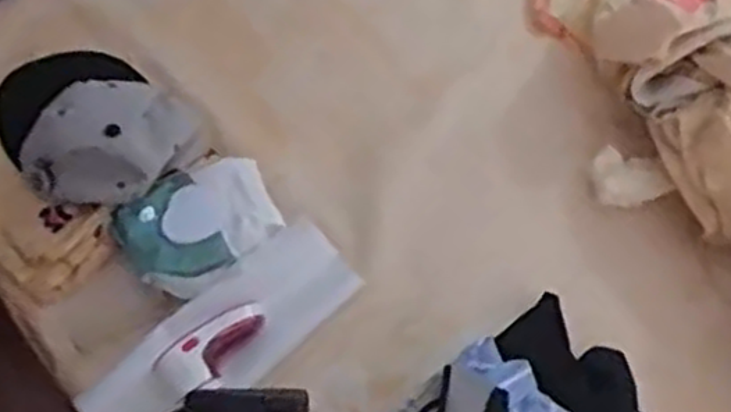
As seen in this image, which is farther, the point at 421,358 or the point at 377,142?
the point at 377,142

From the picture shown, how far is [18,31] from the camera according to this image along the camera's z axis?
1.255 metres

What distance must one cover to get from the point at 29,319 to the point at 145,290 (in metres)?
0.139

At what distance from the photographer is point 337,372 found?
1.070 m

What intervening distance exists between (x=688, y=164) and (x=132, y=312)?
0.653 meters

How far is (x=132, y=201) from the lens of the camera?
1104 mm

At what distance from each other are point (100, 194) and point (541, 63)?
583 mm

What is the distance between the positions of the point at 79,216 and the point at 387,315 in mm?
371

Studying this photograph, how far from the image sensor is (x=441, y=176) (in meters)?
1.248

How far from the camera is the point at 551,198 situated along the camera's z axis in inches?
46.06

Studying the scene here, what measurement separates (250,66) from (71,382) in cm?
48.2

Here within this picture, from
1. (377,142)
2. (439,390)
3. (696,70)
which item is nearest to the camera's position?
(439,390)

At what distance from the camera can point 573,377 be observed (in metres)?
1.026

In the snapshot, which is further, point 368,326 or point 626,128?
point 626,128

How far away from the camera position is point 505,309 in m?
1.062

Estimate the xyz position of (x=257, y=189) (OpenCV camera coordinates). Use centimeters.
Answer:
(-12.7, -1.9, 113.7)

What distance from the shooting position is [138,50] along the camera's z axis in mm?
1301

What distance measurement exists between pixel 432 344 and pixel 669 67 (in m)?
0.426

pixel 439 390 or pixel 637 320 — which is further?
pixel 637 320

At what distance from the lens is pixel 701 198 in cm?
106.6

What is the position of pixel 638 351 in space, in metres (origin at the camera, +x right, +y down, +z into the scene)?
(0.315, 0.168, 1.084)

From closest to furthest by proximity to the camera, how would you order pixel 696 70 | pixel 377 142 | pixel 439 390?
pixel 439 390 < pixel 696 70 < pixel 377 142

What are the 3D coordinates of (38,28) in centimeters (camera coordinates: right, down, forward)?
(-42.2, -22.8, 126.0)
